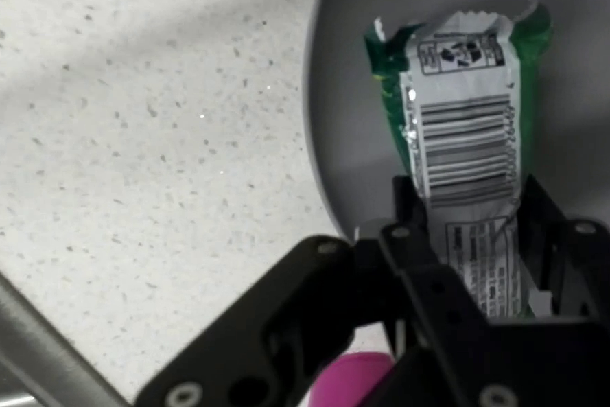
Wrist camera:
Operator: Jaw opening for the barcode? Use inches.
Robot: around 1.0 inches
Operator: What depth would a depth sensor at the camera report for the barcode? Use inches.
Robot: around 5.7 inches
